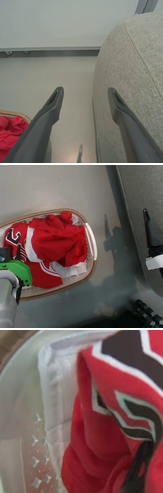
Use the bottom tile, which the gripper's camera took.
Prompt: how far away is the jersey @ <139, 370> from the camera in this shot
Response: Its depth is about 7.2cm.

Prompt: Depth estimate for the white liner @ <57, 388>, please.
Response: That's 13.6cm.

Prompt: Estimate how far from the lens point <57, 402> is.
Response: About 14.4cm.

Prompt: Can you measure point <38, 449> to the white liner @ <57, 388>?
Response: It comes to 4.2cm.

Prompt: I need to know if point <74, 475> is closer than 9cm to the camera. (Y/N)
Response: N.

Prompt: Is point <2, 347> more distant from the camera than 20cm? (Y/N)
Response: N.

